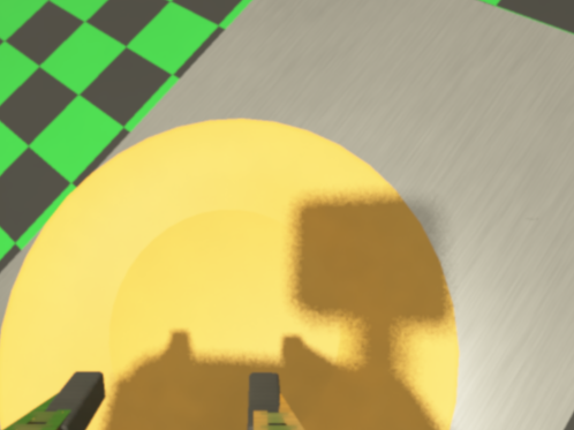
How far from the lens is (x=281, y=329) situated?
0.170 metres

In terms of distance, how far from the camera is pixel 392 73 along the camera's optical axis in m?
0.220

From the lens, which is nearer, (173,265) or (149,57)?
(173,265)

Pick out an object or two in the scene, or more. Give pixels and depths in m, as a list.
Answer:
- plate [228, 300]: 0.178 m

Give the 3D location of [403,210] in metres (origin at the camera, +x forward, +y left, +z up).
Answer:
(0.164, -0.053, 0.002)

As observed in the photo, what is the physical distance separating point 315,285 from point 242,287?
0.037 metres

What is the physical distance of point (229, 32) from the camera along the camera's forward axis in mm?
246

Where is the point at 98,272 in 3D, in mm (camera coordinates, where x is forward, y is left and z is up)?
(184, 104, -32)

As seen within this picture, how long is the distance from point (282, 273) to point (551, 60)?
196mm

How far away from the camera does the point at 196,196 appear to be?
196 millimetres

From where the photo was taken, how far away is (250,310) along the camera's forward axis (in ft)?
0.573

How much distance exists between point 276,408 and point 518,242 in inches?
5.97

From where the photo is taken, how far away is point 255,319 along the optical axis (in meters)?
0.173

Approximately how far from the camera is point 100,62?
0.251m

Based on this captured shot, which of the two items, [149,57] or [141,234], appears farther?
[149,57]

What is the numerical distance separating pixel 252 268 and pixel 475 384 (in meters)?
0.114

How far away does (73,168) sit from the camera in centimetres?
22.1
